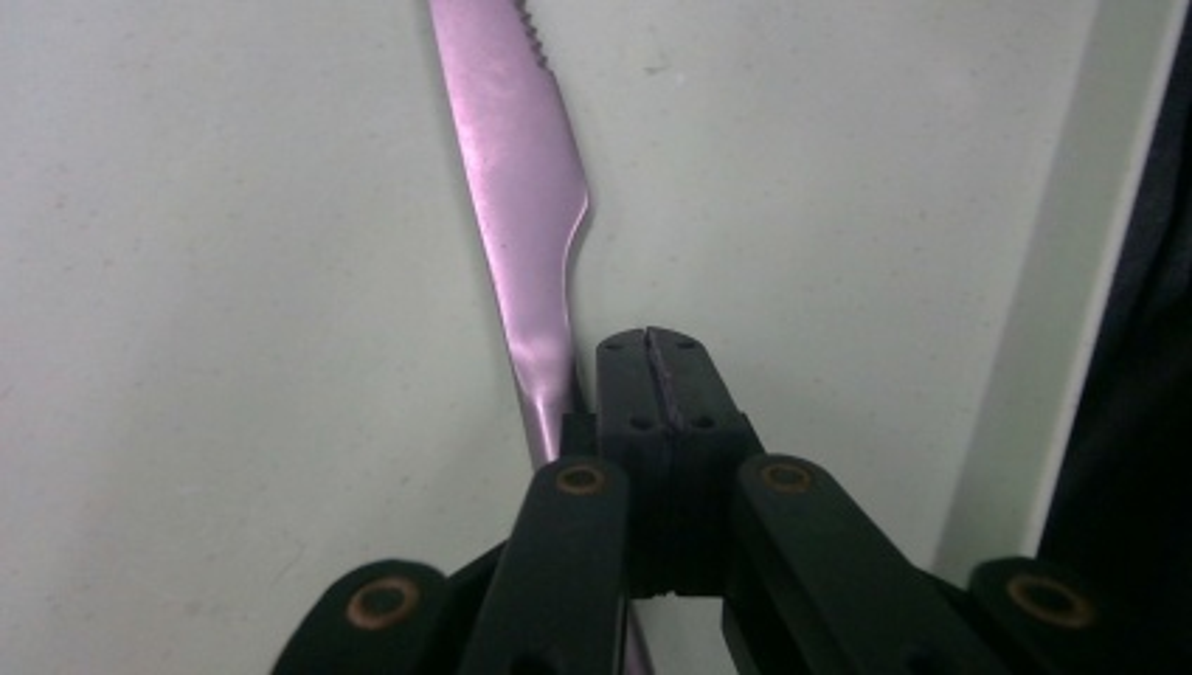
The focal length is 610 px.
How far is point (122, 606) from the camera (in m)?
0.10
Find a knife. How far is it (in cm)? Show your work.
Location: (524, 170)
Edge pixels: (482, 234), (586, 209)
Size in pixels = sqrt((586 - 482)^2 + (234 - 209)^2) = 107 px
Physical size ≈ 2.0 cm
Depth = focal length * physical size / size in pixels = 610 * 2.0 / 107 = 11.4 cm
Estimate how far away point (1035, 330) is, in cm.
11.6
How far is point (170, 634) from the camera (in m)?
0.10
